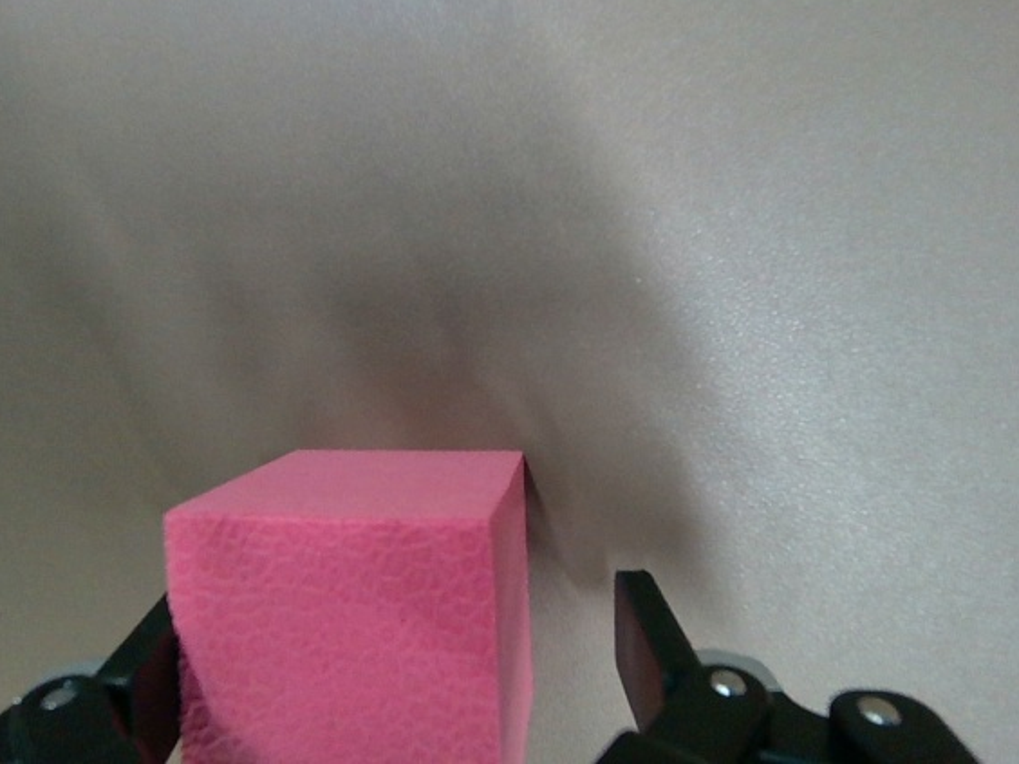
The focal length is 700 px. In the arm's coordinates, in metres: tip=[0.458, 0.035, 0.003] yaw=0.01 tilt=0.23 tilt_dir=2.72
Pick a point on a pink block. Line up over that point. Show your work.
Pink block: pixel (347, 584)
Spot straight below the gripper: (417, 587)
Gap right in the picture ≈ 0.001 m
Gap up in the picture ≈ 0.019 m
Picture right, in the arm's axes = (cos(yaw), sin(yaw)) = (cos(0.01), sin(0.01)) = (1.000, 0.010)
Picture up, in the arm's axes = (-sin(yaw), cos(yaw)) = (-0.010, 1.000)
Move = gap right × picture right + gap up × picture up = 0.001 × (1.000, 0.010) + 0.019 × (-0.010, 1.000) = (0.001, 0.019) m
Target = tip + move = (0.458, 0.035) + (0.001, 0.019) = (0.459, 0.054) m
Distance to move = √(0.001² + 0.019²) = 0.019 m
Lined up already (within 0.02 m)? 0.019 < 0.02, so yes
